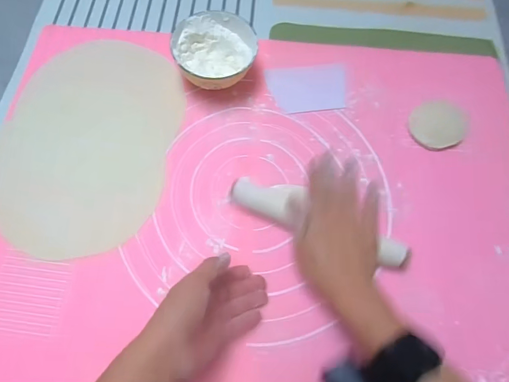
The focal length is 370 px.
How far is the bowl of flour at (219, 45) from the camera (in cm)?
52.4
